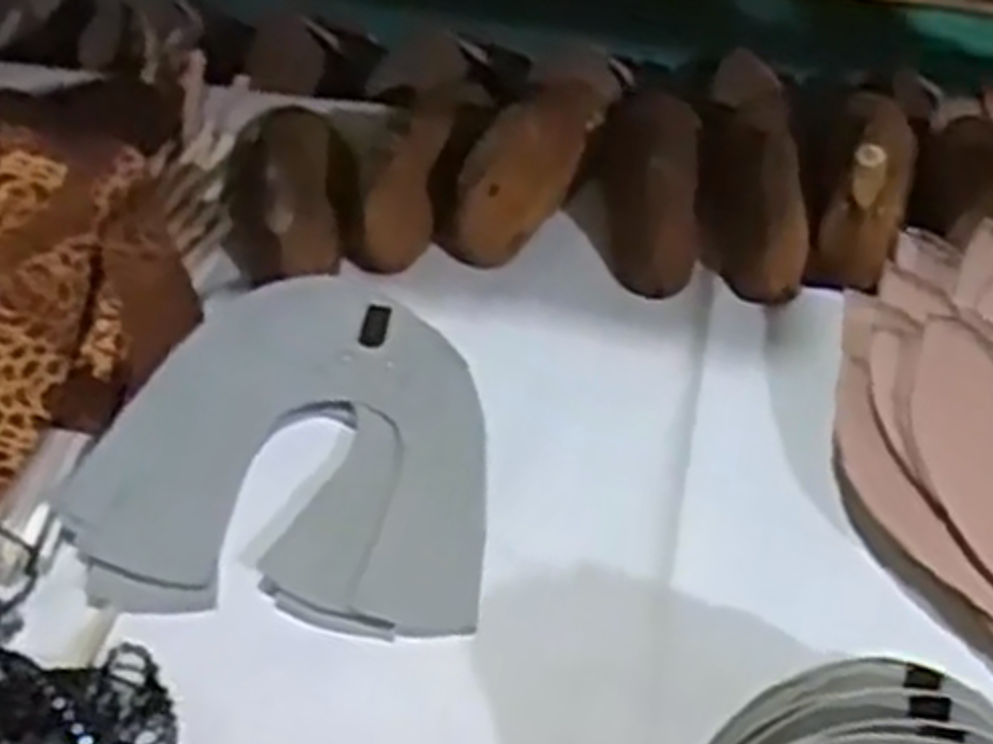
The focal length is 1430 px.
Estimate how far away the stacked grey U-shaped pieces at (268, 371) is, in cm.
61.9
